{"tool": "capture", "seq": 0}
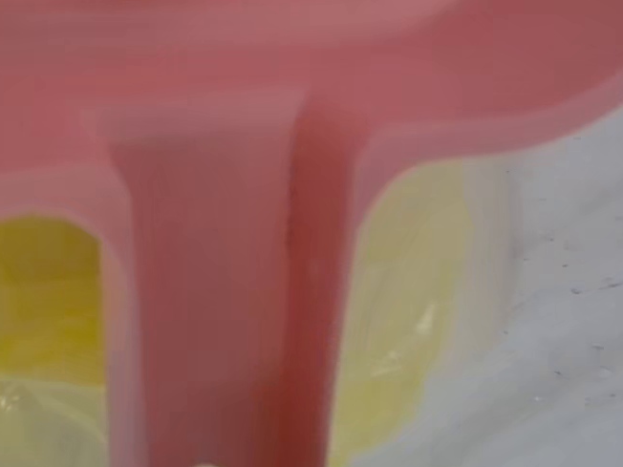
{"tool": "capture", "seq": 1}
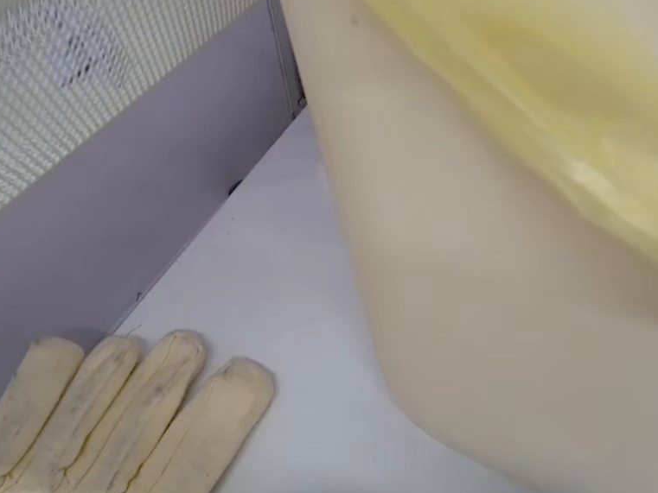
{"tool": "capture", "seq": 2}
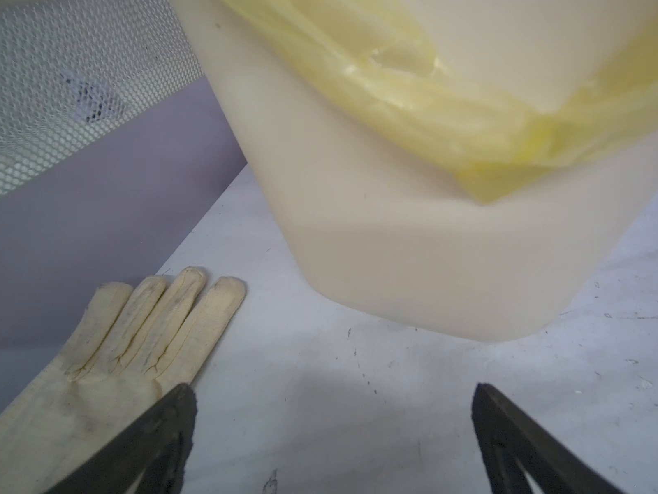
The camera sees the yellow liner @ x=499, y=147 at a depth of 7 cm.
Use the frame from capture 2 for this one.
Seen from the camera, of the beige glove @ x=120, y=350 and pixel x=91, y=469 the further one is the beige glove @ x=120, y=350.
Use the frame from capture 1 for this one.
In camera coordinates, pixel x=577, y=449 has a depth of 17 cm.
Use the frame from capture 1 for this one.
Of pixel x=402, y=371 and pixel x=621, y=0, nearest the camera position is pixel x=621, y=0.
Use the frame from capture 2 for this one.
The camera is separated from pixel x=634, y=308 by 16 cm.
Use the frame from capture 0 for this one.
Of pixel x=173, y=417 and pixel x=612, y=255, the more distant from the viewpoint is pixel x=612, y=255.
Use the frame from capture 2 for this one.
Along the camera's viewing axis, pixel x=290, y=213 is 14 cm out.
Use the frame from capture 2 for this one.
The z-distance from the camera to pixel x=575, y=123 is 6 cm.
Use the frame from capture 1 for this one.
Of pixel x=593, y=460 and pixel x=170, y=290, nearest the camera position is pixel x=593, y=460.
